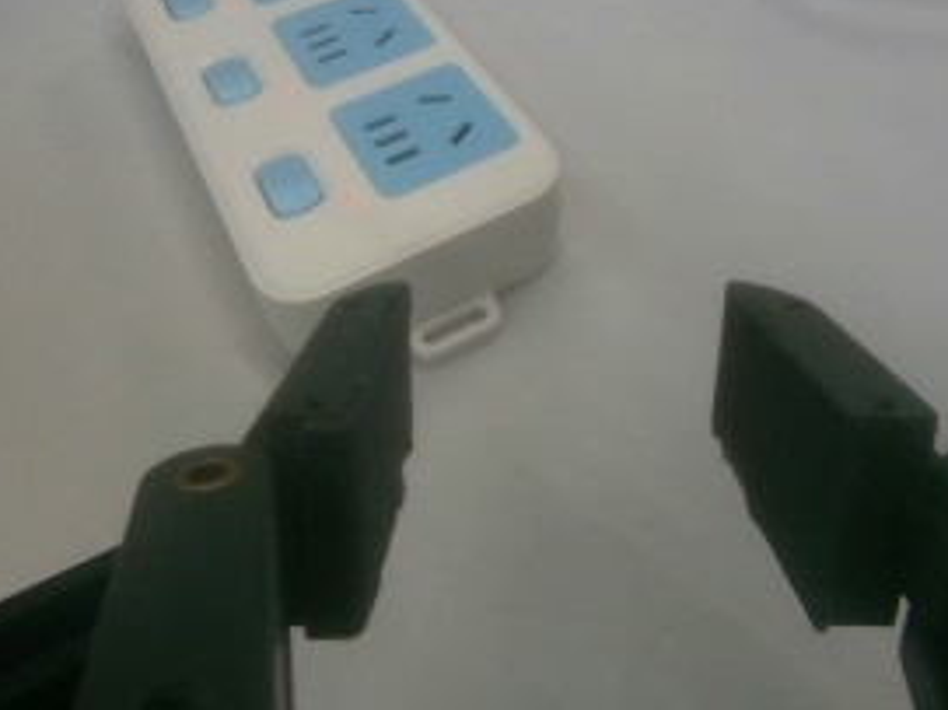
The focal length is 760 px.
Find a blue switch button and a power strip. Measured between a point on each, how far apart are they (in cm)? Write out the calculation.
Blue switch button: at (292, 190), depth ≈ 16.5 cm
Power strip: at (372, 159), depth ≈ 16.9 cm
Gap across the image ≈ 1.8 cm
Depth gap = 16.9 − 16.5 = 0.4 cm
Distance = √(gap across the image² + depth gap²) = √(1.8² + 0.4²) = 1.8 cm
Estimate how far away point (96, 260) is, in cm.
19.5
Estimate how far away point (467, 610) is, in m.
0.141
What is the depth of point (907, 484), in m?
0.071
